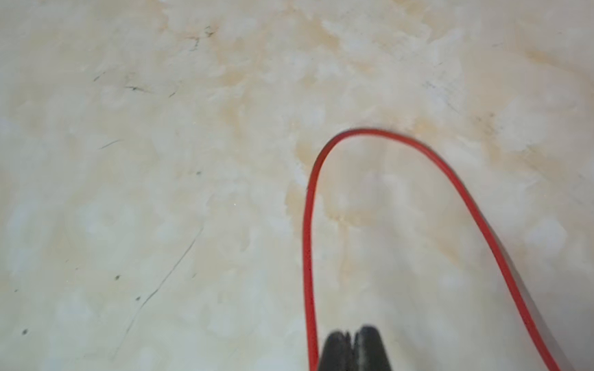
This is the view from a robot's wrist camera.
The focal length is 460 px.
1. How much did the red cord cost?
The photo doesn't show what the cord cost, so I can't tell.
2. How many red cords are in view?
Just one.
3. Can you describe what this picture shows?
A red cord or cable curves in an arch across a pale, marbled surface with dark specks and scratches, and the dark tips of a gripper show at the bottom edge.
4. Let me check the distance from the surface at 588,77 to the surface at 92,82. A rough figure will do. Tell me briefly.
I get 31 centimeters.
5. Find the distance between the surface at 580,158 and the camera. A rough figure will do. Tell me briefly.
20 centimeters.
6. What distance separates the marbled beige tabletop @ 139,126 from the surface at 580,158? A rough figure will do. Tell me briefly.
It comes to 25 centimeters.
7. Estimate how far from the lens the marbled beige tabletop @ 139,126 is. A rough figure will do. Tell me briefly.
Approximately 30 centimeters.
